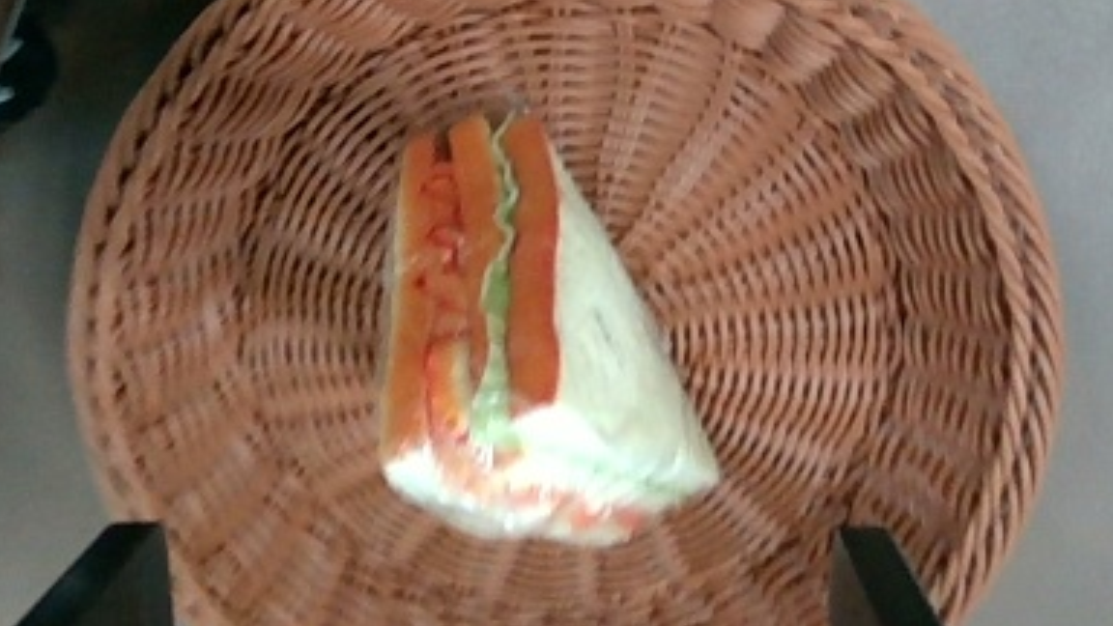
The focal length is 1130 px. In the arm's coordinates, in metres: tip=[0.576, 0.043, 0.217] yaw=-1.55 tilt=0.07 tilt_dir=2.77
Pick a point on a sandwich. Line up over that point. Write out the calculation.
Sandwich: at (526, 343)
Going straight down, the gripper lands at: (553, 290)
Gap right in the picture ~ -0.006 m
Gap up in the picture ~ -0.008 m
Picture right, in the arm's axes = (cos(yaw), sin(yaw)) = (cos(-1.55), sin(-1.55)) = (0.021, -1.000)
Picture up, in the arm's axes = (-sin(yaw), cos(yaw)) = (1.000, 0.021)
Move = gap right * picture right + gap up * picture up = -0.006 * (0.021, -1.000) + (-0.008) * (1.000, 0.021) = (-0.008, 0.006) m
Target = tip + move = (0.576, 0.043) + (-0.008, 0.006) = (0.568, 0.049) m
Distance to move = sqrt((-0.008)**2 + 0.006**2) = 0.010 m
Lined up before the move (within 0.02 m)? 0.010 < 0.02, so yes
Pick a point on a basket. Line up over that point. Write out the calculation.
Basket: at (879, 256)
Going straight down, the gripper lands at: (553, 290)
Gap right in the picture ~ 0.100 m
Gap up in the picture ~ -0.019 m, ignoring height (the point only appears above the landing spot because of the viewpoint)
Picture right, in the arm's axes = (cos(yaw), sin(yaw)) = (cos(-1.55), sin(-1.55)) = (0.021, -1.000)
Picture up, in the arm's axes = (-sin(yaw), cos(yaw)) = (1.000, 0.021)
Move = gap right * picture right + gap up * picture up = 0.100 * (0.021, -1.000) + (-0.019) * (1.000, 0.021) = (-0.017, -0.100) m
Target = tip + move = (0.576, 0.043) + (-0.017, -0.100) = (0.559, -0.057) m
Distance to move = sqrt((-0.017)**2 + (-0.100)**2) = 0.101 m
Lined up before the move (within 0.02 m)? 0.101 >= 0.02, so no
